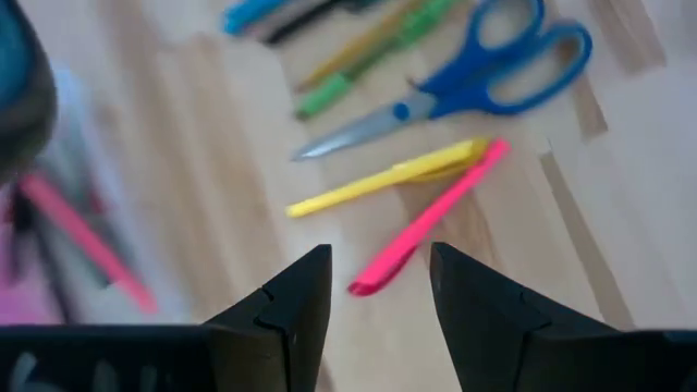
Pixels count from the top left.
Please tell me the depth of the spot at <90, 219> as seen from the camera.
Maybe 27.1 centimetres.
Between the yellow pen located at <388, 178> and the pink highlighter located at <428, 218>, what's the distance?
approx 3.7 centimetres
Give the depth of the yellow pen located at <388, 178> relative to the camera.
About 23.0 centimetres from the camera.
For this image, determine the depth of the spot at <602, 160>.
Roughly 21.5 centimetres.
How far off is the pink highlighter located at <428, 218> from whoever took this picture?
It's 22.7 centimetres away.
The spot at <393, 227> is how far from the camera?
Around 23.6 centimetres.
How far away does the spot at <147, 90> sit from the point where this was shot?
Estimated at 26.8 centimetres.
